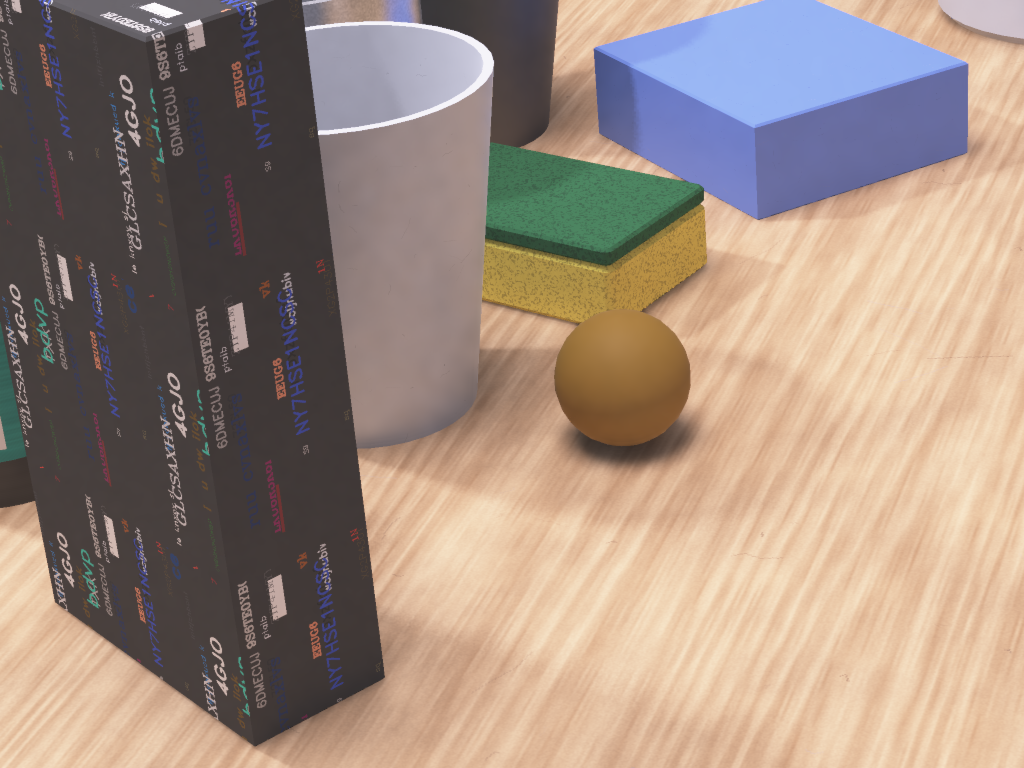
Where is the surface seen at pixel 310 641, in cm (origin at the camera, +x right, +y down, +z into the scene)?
(-4.9, 6.3, 60.1)

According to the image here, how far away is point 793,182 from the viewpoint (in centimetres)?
85.6

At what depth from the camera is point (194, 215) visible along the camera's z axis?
1.767ft

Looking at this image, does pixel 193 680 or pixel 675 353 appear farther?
pixel 675 353

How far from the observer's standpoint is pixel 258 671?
59.3 cm

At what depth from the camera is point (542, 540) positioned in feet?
2.220

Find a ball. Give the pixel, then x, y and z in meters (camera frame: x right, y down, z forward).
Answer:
(622, 377), at (0.031, -0.002, 0.696)

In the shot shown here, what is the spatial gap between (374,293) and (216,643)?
0.141m

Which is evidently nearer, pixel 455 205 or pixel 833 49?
pixel 455 205

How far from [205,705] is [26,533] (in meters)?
0.115

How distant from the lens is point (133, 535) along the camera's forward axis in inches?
24.05

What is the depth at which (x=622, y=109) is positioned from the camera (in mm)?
915

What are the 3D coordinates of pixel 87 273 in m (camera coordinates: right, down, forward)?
(-0.100, -0.026, 0.578)

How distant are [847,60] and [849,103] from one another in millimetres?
37

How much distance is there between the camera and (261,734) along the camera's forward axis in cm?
60.0

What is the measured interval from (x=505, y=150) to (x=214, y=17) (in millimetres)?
332

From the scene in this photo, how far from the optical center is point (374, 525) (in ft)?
2.267

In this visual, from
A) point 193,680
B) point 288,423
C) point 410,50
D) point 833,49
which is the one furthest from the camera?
point 833,49

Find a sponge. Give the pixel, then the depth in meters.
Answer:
[585,235], 0.783 meters
